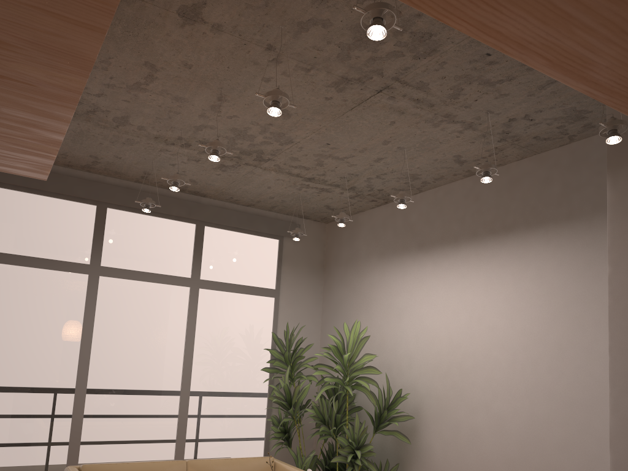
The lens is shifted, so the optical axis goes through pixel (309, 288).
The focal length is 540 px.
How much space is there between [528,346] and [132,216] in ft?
12.9

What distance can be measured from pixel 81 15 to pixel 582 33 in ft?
4.94

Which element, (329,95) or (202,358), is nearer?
(329,95)

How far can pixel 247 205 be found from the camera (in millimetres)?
6134

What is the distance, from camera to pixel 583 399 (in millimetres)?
3642

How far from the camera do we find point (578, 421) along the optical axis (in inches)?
144

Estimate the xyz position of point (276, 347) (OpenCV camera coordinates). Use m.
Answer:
(-0.39, 0.69, 6.25)

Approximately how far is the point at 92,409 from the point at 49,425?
0.39 m

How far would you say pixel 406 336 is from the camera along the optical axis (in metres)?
5.23

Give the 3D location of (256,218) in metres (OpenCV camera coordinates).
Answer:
(-0.62, -0.79, 6.19)

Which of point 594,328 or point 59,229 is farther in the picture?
point 59,229

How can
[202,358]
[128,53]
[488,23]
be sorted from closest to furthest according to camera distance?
1. [488,23]
2. [128,53]
3. [202,358]

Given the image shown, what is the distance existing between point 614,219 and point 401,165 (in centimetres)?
205

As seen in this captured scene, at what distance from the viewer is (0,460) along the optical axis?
4755 mm

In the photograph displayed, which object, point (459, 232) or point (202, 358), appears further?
point (202, 358)

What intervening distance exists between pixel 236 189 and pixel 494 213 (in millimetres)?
2572

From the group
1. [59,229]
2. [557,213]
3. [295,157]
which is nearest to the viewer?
[557,213]

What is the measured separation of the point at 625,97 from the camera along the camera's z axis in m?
2.08

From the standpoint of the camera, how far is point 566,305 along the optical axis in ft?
12.6

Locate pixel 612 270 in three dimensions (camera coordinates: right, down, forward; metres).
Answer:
(1.59, -0.09, 2.85)

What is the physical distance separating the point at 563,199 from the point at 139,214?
3.94 metres

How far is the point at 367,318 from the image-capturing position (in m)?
5.81

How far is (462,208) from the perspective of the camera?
4807mm
